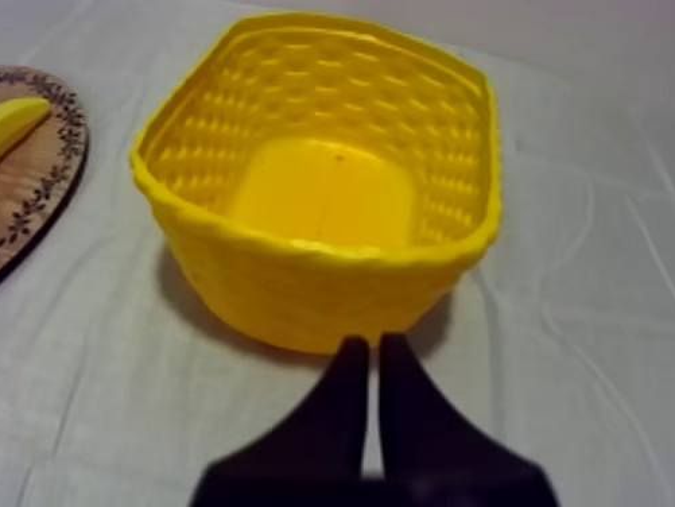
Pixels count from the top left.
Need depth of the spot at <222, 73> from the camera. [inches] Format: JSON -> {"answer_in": 12.7}
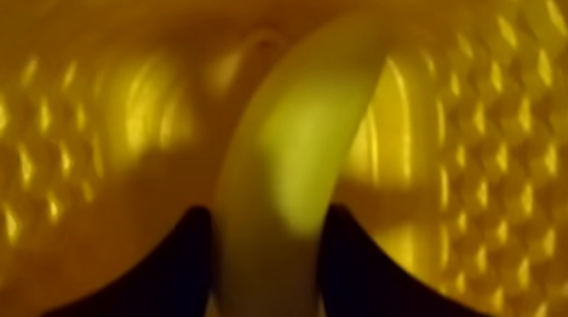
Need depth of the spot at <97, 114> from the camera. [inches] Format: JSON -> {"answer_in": 6.4}
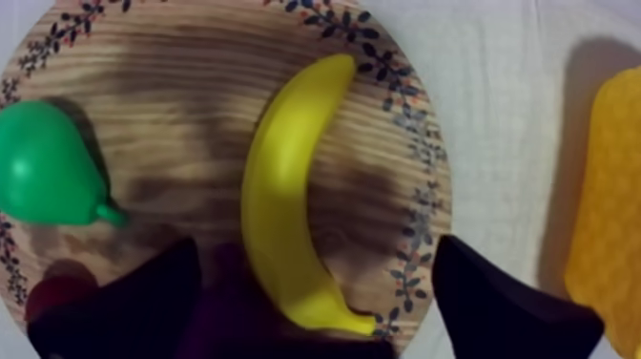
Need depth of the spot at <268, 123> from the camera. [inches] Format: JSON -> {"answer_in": 6.3}
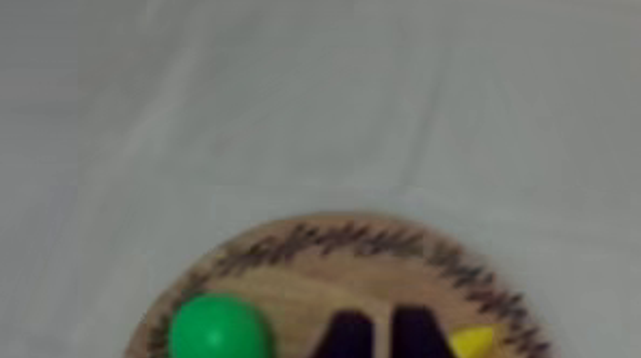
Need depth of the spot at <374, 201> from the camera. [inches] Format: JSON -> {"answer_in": 23.0}
